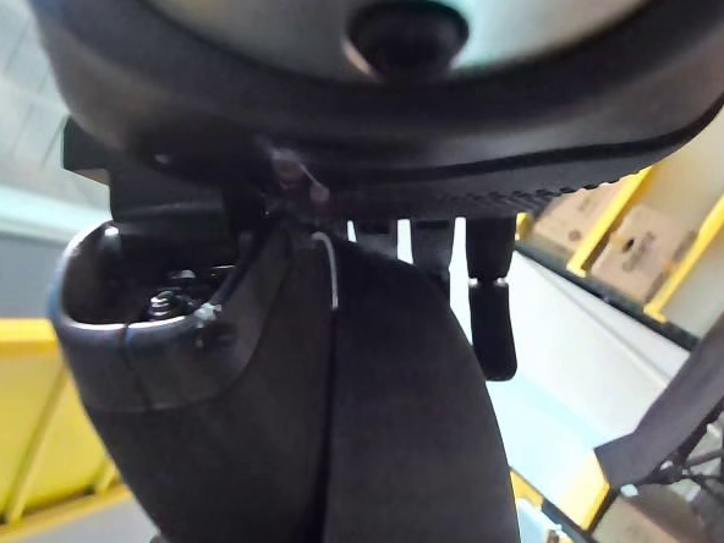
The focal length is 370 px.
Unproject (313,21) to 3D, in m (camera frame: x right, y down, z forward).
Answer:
(-0.006, -0.031, 0.046)

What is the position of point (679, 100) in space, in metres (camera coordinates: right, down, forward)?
(0.047, -0.025, 0.054)

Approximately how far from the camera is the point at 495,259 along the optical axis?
139 millimetres

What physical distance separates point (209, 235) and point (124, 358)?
0.077ft

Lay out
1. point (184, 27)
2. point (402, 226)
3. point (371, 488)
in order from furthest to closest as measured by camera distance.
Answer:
point (402, 226) > point (371, 488) > point (184, 27)

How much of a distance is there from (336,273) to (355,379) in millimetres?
25

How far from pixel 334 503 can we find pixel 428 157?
0.215ft

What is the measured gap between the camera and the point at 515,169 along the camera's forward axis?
0.214ft

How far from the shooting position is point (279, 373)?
6.1cm

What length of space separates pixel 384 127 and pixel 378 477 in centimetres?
6.5

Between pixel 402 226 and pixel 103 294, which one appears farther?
pixel 402 226

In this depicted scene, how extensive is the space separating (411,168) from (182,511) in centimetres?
6.8

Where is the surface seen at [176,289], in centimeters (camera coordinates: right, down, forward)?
(-3.0, 0.3, 6.1)

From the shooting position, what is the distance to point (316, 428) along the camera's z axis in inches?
2.71

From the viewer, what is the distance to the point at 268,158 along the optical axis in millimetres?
59

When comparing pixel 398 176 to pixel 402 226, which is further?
pixel 402 226

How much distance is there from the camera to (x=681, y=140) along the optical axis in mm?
62

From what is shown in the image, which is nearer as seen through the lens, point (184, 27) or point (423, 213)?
point (184, 27)

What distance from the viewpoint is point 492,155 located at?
61 mm

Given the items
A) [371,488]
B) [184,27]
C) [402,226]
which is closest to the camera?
[184,27]

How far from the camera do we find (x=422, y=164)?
6.2cm

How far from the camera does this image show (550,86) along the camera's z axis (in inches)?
2.04
